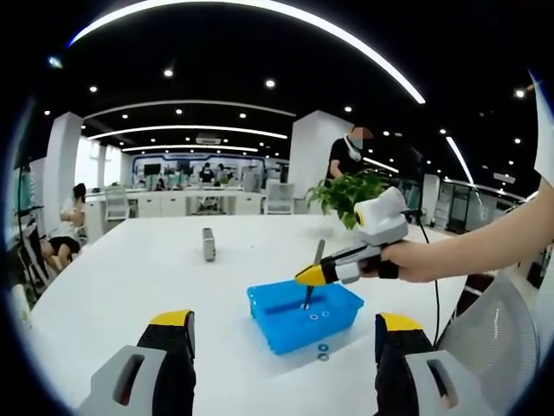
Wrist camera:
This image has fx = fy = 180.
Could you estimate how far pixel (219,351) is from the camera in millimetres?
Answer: 203 mm
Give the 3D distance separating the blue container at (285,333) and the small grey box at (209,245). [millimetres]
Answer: 352 mm
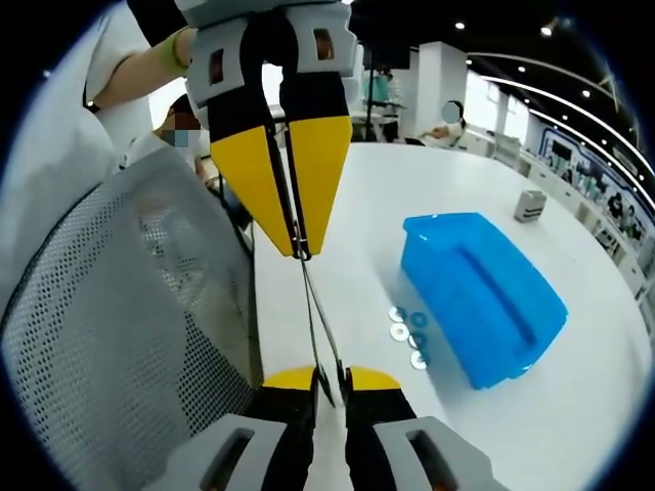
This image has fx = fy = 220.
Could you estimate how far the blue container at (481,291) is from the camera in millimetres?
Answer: 191 mm
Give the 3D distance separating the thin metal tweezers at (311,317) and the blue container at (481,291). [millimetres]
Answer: 180 mm
